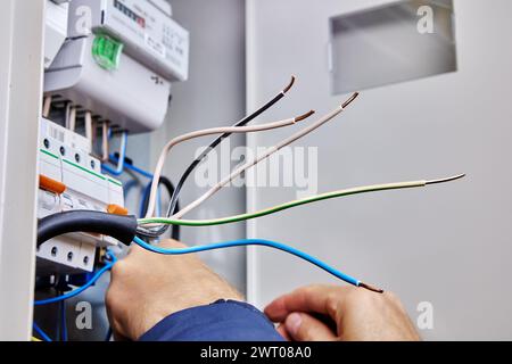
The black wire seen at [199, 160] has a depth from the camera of 66 cm.
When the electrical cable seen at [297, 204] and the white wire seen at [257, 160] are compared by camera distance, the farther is the white wire.
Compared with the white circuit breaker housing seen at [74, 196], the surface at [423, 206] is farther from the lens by 16 cm.
